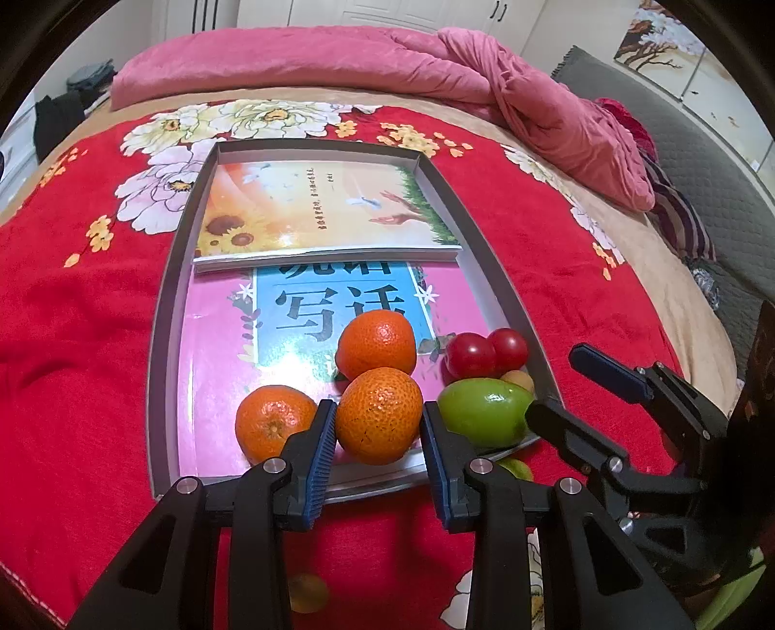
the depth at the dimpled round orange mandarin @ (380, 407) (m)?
Depth: 0.101 m.

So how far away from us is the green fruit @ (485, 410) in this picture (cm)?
Depth: 13.2 cm.

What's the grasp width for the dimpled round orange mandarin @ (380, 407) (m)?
Maybe 0.031 m.

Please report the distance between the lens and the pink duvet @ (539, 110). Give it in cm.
Close to 42.9 cm.

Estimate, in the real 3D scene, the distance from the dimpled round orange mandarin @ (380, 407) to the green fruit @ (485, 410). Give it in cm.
My estimate is 5.9 cm.

